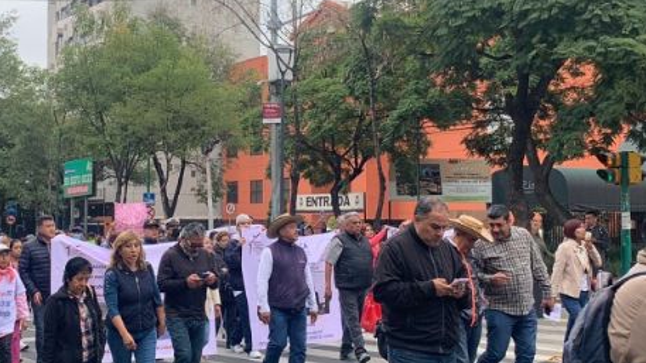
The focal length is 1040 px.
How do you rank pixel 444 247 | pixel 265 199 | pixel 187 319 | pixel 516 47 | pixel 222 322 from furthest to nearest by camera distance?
pixel 265 199 → pixel 516 47 → pixel 222 322 → pixel 187 319 → pixel 444 247

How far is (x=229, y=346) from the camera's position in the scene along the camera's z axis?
15.1 metres

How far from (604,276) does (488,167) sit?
23799 mm

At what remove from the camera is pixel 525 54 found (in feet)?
79.7

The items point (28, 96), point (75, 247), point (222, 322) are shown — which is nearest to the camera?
point (75, 247)

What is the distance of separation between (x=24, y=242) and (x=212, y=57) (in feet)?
126

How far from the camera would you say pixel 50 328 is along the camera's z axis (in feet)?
25.6

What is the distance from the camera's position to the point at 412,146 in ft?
115

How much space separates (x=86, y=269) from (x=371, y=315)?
856cm

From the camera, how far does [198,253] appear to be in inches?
371

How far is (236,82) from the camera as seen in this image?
48.8m

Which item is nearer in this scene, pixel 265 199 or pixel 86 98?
pixel 86 98

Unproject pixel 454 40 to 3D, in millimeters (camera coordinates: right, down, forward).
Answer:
(3114, -3371, 24930)

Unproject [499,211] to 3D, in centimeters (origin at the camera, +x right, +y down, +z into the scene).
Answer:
(149, 25, 899)

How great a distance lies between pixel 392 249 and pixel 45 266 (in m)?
7.40

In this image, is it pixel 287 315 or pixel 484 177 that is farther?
pixel 484 177

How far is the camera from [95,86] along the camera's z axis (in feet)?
128

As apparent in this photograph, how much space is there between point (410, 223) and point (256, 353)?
7.99 meters

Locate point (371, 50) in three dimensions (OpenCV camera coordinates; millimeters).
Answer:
(1455, -4019, 31806)

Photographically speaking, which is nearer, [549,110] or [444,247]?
[444,247]

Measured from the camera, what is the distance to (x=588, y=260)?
12182 millimetres

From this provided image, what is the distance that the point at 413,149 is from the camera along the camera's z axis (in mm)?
35400

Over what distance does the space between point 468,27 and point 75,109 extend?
21.0m
